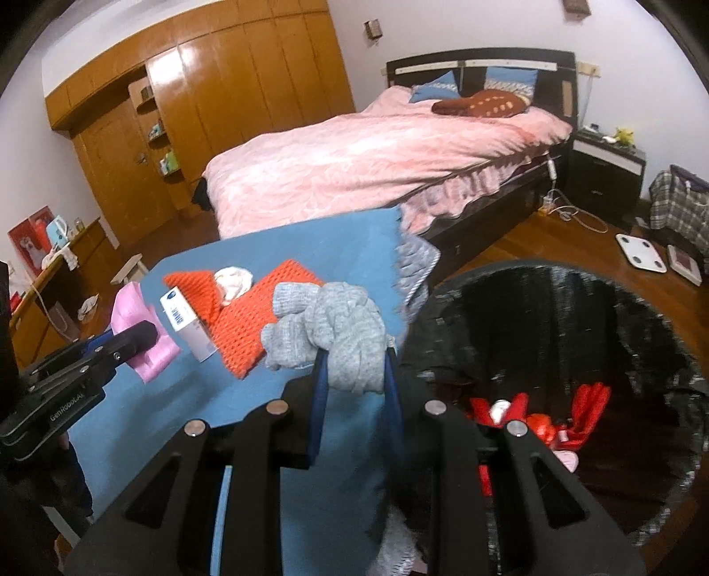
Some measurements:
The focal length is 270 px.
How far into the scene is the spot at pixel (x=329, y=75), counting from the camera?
around 2567 millimetres

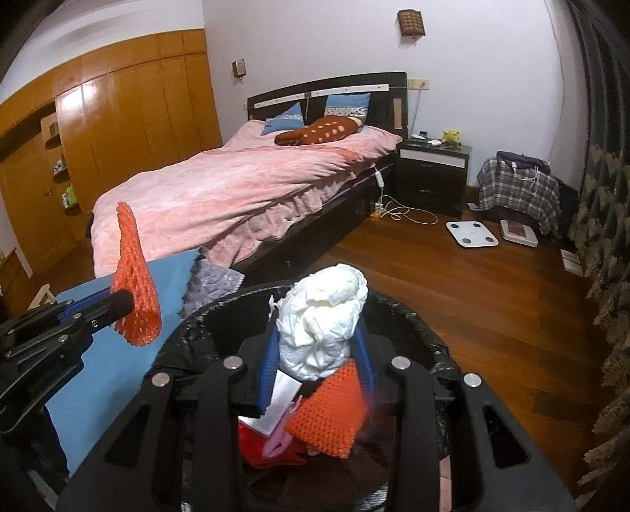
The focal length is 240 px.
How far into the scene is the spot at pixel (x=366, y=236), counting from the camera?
around 1384 millimetres

